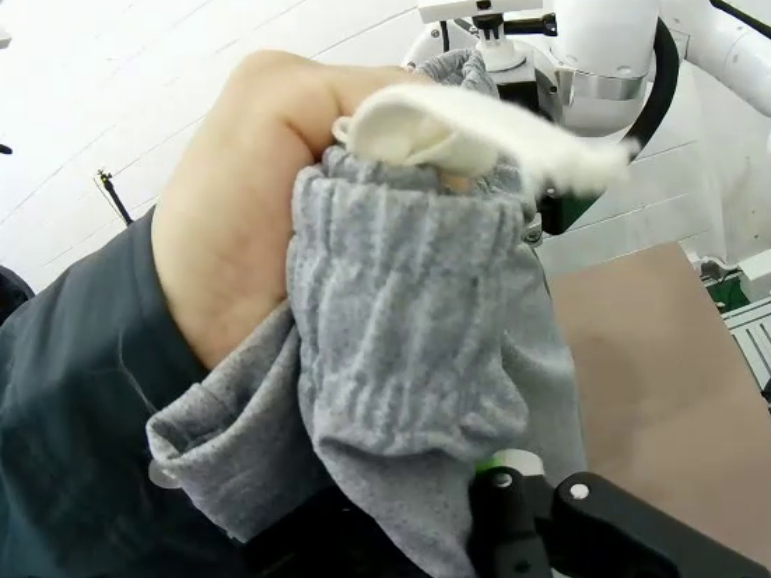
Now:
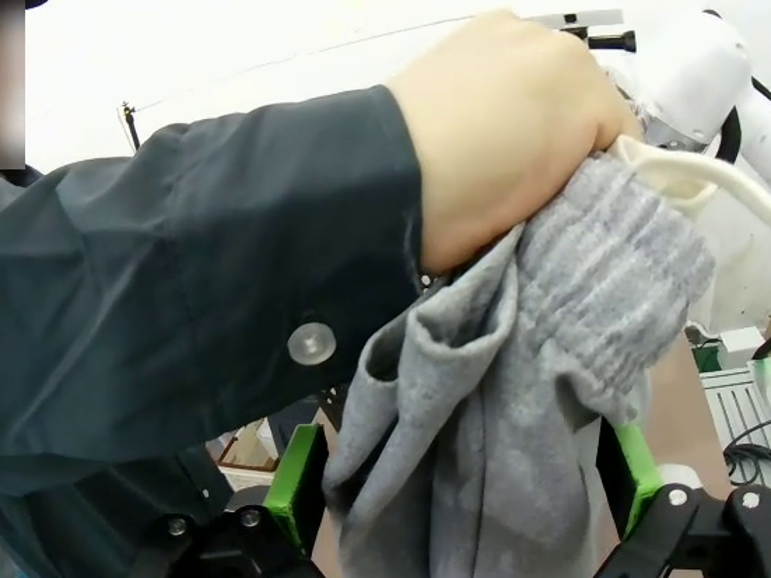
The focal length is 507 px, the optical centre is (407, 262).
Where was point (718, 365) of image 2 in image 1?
[744, 297]
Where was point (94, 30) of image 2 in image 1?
[55, 106]
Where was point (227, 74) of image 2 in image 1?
[194, 119]
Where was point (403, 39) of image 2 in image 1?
[357, 44]
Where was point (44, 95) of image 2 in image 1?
[22, 181]
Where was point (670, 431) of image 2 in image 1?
[704, 384]
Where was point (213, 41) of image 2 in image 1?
[172, 90]
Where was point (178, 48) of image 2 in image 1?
[140, 105]
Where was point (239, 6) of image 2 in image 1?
[190, 49]
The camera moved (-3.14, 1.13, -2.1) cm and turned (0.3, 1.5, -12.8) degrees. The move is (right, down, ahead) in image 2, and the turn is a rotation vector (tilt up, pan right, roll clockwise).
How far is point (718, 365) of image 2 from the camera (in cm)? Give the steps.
Same point in image 1: (744, 297)
Lens distortion: too large to triangulate
Estimated depth ≈ 145.3 cm
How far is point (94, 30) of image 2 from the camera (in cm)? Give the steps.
Same point in image 1: (55, 106)
Lens distortion: too large to triangulate
Estimated depth ≈ 179.3 cm
